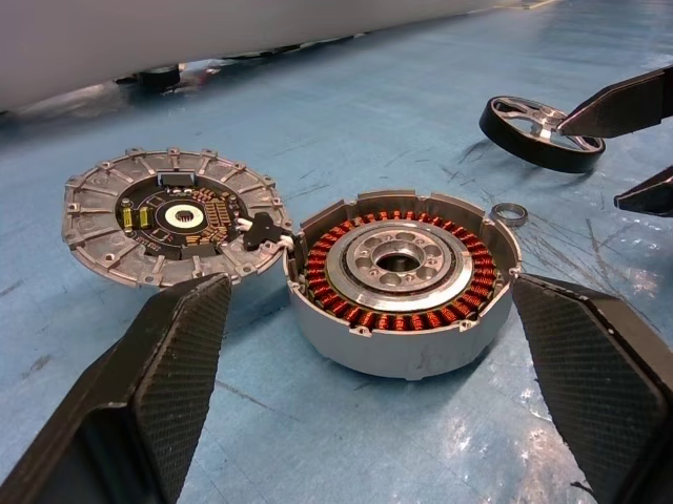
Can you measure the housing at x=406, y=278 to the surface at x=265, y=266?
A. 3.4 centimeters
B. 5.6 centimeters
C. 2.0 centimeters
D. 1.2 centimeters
B. 5.6 centimeters
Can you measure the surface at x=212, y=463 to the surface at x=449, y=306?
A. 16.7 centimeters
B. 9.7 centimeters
B. 9.7 centimeters
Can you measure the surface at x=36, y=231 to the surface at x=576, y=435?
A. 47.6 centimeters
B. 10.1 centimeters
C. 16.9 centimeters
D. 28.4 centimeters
D. 28.4 centimeters
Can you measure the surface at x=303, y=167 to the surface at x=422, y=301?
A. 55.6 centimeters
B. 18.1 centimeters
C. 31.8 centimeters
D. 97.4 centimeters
B. 18.1 centimeters
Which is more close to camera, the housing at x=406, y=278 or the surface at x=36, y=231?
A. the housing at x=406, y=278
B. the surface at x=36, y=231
A. the housing at x=406, y=278
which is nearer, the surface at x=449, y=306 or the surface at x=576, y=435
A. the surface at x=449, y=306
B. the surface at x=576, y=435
B. the surface at x=576, y=435
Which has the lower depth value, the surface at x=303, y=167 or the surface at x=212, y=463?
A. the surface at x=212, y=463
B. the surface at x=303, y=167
A. the surface at x=212, y=463
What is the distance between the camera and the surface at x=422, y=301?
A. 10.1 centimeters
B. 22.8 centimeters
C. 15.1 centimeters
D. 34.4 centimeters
C. 15.1 centimeters
